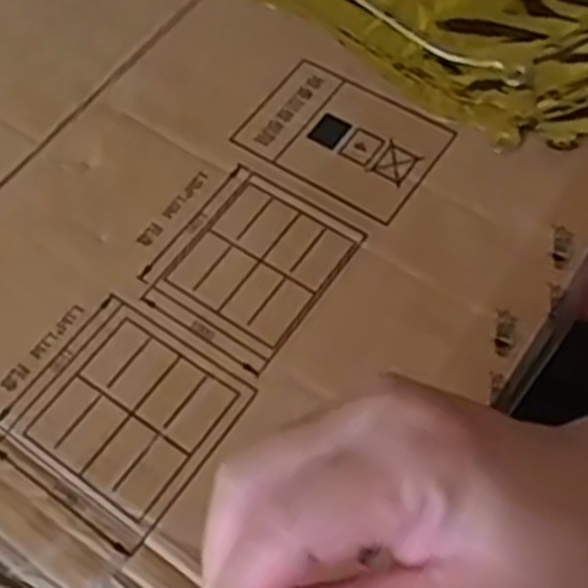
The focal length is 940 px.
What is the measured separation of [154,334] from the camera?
0.405 meters

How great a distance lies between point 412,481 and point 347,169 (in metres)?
0.243

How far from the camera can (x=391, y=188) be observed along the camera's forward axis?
1.452 feet

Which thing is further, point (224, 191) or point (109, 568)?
point (224, 191)

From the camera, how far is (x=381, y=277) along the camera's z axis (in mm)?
420

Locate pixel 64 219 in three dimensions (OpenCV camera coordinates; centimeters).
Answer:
(-10.8, -3.5, 43.6)

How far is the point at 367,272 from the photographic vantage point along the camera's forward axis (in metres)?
0.421

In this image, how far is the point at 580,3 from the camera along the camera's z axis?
50.8 cm

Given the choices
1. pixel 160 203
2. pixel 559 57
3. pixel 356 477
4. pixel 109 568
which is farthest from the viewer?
pixel 559 57

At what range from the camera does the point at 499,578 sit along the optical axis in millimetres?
235

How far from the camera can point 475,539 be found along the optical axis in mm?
236

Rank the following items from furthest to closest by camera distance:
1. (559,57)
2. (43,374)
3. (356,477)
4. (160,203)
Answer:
(559,57) → (160,203) → (43,374) → (356,477)

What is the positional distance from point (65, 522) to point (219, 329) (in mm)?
100

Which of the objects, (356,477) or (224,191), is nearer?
(356,477)

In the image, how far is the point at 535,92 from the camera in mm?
471

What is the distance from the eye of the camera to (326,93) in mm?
472

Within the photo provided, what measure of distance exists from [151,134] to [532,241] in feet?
0.618

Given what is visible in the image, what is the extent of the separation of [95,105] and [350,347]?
185 millimetres

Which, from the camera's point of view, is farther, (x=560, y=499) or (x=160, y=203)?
(x=160, y=203)

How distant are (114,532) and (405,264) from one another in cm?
16.7

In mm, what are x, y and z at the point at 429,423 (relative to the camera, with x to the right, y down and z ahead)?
(33, 31, 235)

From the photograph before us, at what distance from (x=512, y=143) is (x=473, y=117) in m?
0.024

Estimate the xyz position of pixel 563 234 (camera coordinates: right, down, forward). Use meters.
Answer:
(0.120, -0.027, 0.428)
